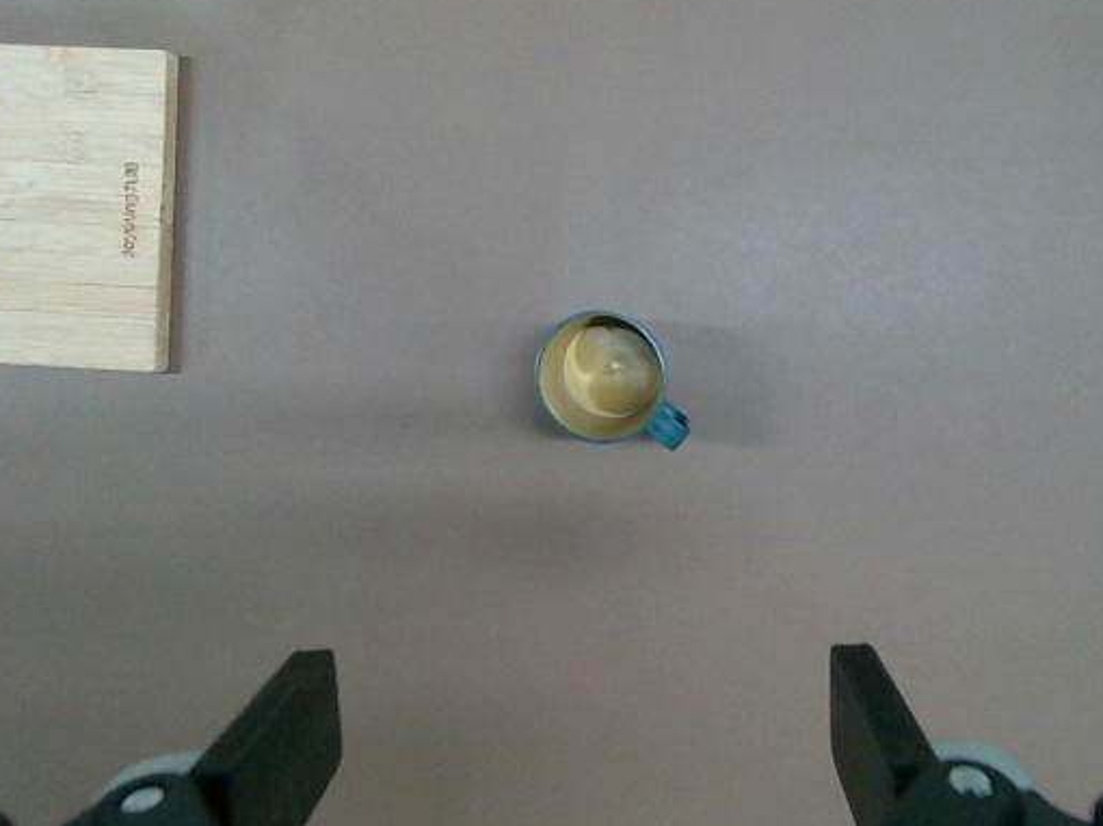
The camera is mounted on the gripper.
The real-world width of the cup is close to 8.8 centimeters.
